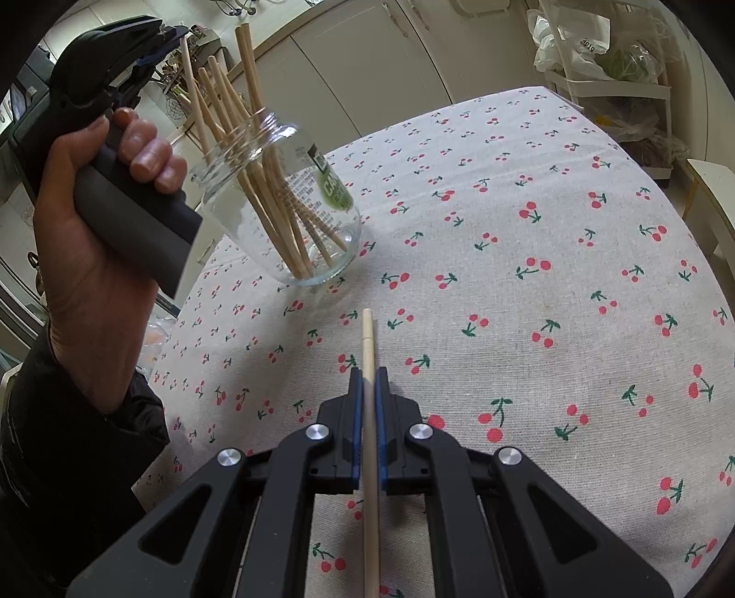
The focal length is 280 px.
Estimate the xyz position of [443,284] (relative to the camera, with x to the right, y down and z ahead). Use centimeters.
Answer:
(3.9, -1.2, 14.6)

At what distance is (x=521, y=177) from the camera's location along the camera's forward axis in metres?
0.159

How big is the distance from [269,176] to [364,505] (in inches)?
6.47

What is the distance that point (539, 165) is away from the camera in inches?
6.10

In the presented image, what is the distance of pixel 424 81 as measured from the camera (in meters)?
0.686

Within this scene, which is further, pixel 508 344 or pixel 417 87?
pixel 417 87

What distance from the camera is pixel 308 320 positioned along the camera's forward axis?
0.184 m

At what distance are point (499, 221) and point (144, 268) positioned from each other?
188 millimetres

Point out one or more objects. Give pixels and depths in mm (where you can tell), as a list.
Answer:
- clear glass jar [294, 212]
- cherry-print tablecloth [528, 230]: 134 mm

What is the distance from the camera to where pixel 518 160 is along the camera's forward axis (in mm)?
169

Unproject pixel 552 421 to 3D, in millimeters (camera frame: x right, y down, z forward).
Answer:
(67, 41, 81)

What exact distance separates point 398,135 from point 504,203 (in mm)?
205

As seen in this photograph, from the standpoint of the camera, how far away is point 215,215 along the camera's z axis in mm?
151

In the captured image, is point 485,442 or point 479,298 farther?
point 479,298

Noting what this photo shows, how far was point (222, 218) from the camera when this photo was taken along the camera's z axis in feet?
0.499

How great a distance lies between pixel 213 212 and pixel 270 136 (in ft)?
0.192

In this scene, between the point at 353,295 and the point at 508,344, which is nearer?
the point at 508,344

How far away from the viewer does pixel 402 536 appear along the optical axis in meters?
0.082
